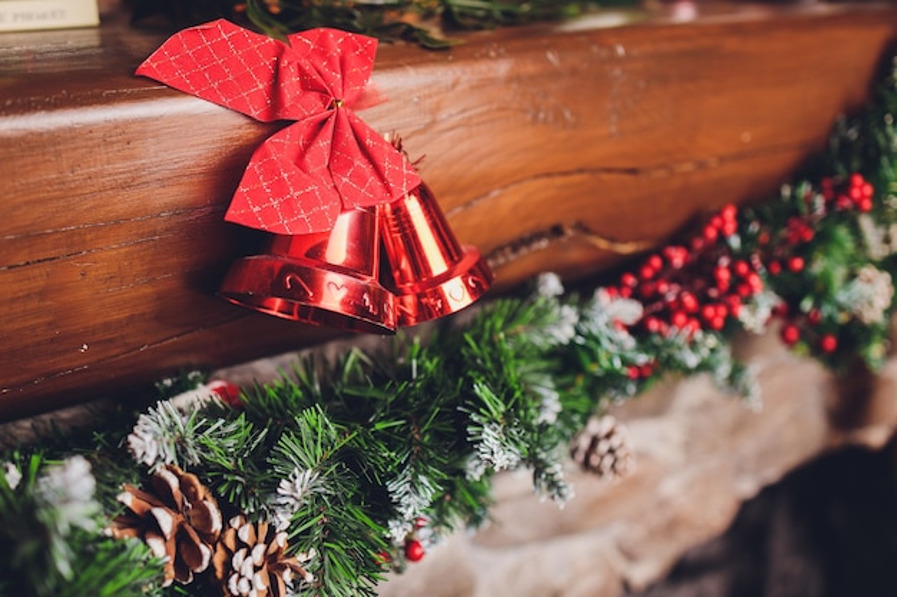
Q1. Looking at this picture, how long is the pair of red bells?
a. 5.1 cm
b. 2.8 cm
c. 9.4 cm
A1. c

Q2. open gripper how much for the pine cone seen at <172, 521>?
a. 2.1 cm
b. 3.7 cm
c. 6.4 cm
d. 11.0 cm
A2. b

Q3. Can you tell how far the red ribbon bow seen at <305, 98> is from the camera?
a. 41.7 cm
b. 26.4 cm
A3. a

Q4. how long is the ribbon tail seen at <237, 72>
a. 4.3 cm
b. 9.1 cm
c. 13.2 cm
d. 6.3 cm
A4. d

